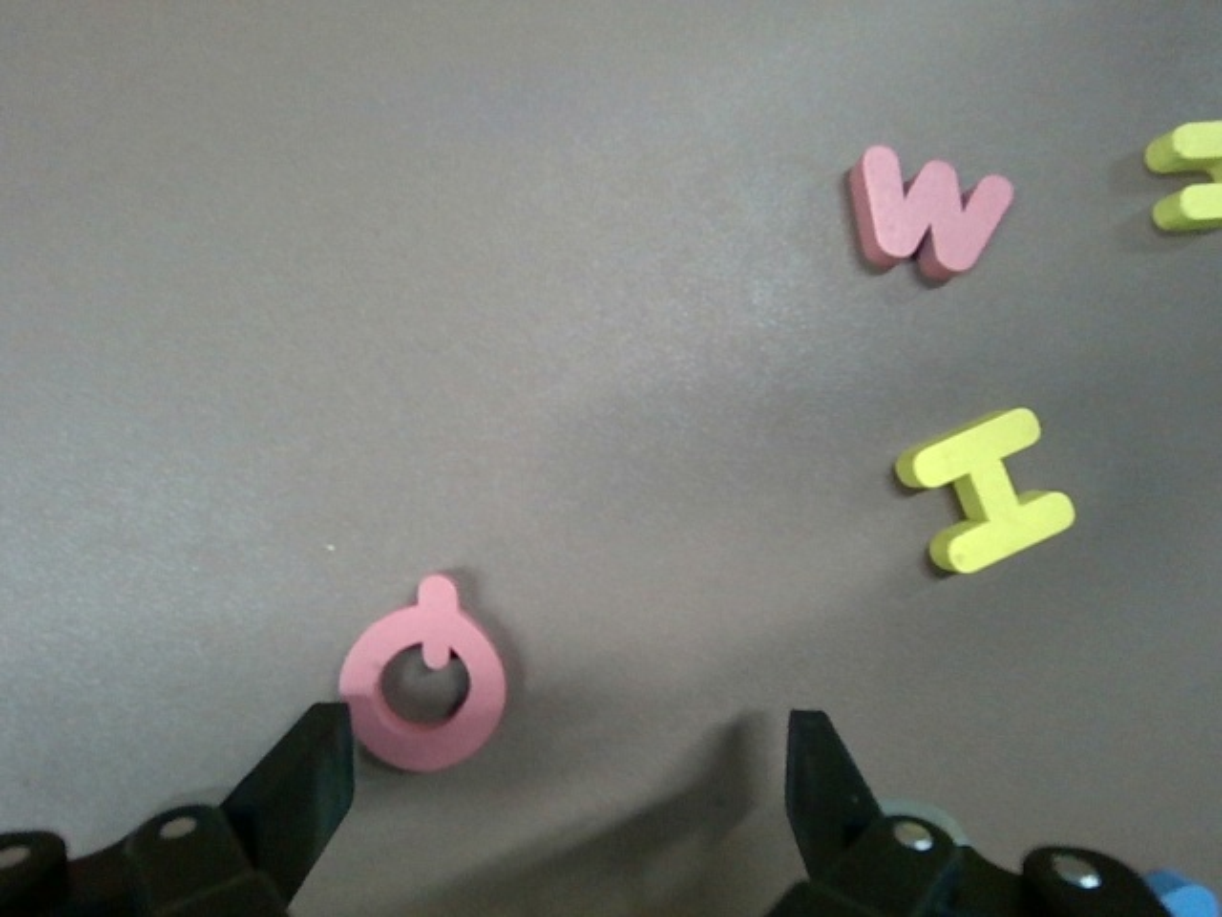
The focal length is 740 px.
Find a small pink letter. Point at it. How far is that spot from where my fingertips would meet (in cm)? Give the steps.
Where the fingertips would meet: at (570, 746), depth ~ 16.4 cm
Small pink letter: at (898, 218), depth ~ 16.5 cm
Ahead = object depth - fingertip depth = 16.5 - 16.4 = 0.1 cm
Right of the fingertips ~ 7.3 cm
Down from the fingertips ~ -11.8 cm
Distance = sqrt(ahead**2 + right**2 + down**2) = sqrt(0.1**2 + 7.3**2 + (-11.8)**2) = 13.9 cm
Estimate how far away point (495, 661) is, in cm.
15.0
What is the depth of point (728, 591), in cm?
16.3
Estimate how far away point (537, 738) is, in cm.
15.7
